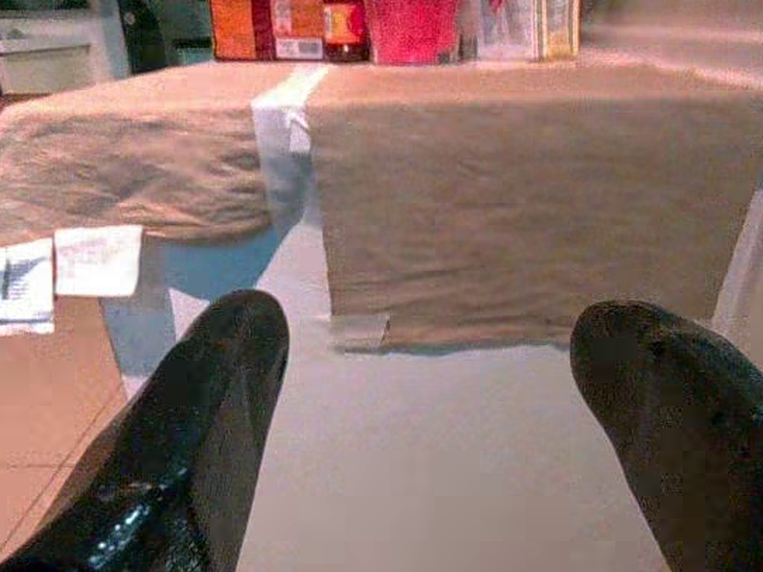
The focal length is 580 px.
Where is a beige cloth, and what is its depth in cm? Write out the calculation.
Position in the image: (497, 200)
Opposite edges: (323, 207), (748, 201)
Size in pixels = sqrt((748 - 323)^2 + (207 - 201)^2) = 425 px
Physical size: about 29.6 cm
Distance from the camera = focal length * physical size / size in pixels = 580 * 29.6 / 425 = 40.4 cm
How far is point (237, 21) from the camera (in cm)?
74.8
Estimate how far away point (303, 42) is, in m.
0.751
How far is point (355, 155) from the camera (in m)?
0.381
